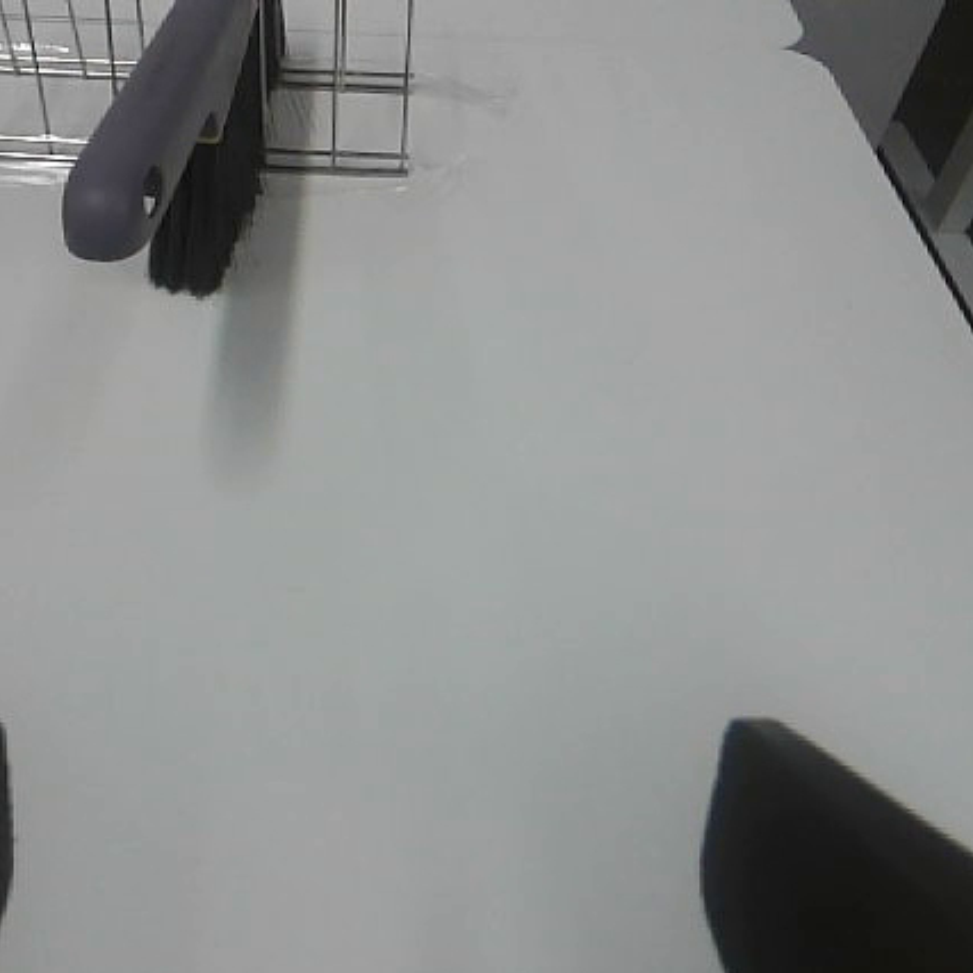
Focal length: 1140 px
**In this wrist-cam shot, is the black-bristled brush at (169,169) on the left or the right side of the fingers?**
Left, that's it.

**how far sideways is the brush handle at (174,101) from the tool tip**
About 5.7 cm left.

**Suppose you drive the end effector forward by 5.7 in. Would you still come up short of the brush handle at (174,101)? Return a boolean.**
True

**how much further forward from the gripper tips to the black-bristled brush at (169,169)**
Around 29.7 cm forward.

